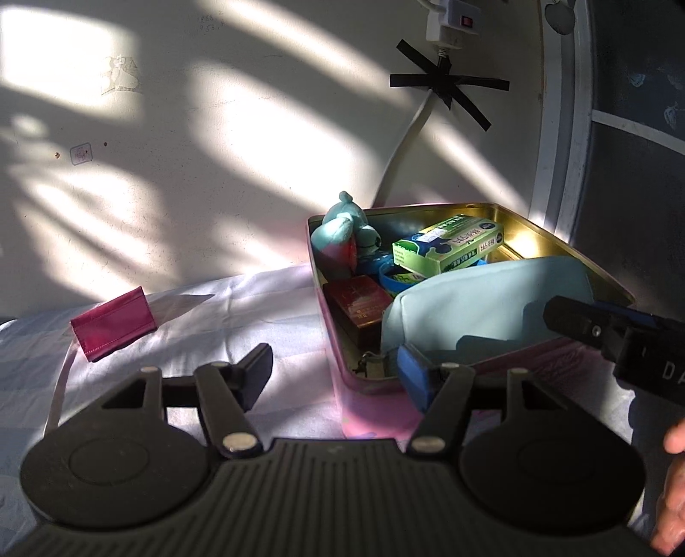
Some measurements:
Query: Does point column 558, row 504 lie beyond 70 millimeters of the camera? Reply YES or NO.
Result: NO
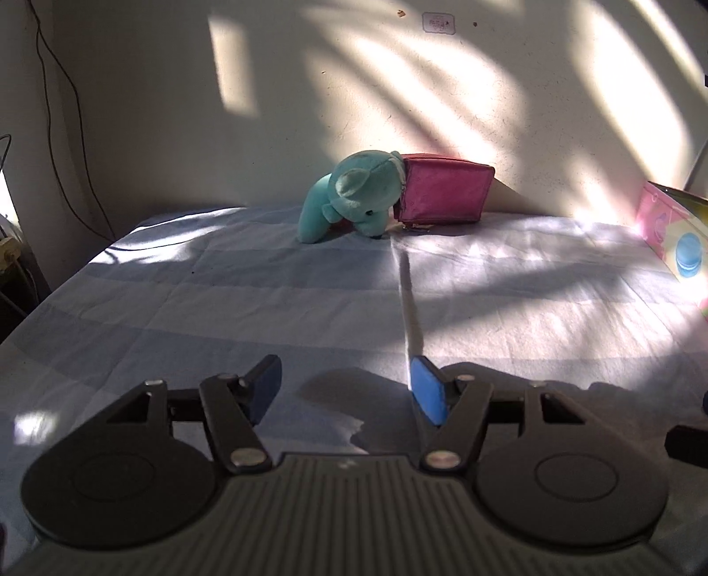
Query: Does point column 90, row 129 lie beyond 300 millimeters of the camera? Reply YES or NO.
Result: YES
